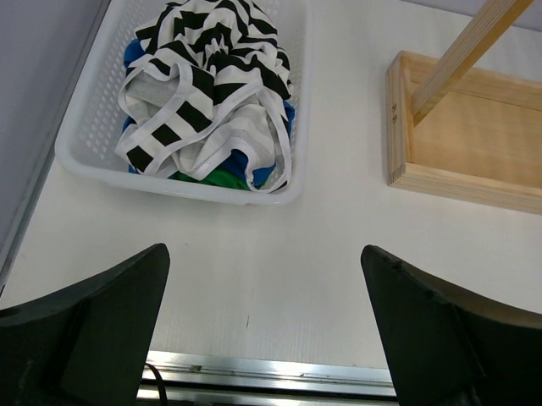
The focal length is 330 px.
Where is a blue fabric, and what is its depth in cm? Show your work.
Position in the image: (134, 51)
Edge pixels: (123, 58), (140, 46)
Apparent span = √((140 - 123)² + (58 - 46)²) = 21 px
Real span ≈ 2.7 cm
Distance from the camera = focal length × real span / apparent span = 330 × 2.7 / 21 = 42.4 cm
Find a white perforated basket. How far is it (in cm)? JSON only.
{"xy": [89, 134], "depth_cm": 37.1}
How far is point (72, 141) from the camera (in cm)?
34.1
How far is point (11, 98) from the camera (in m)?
0.405
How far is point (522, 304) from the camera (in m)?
0.472
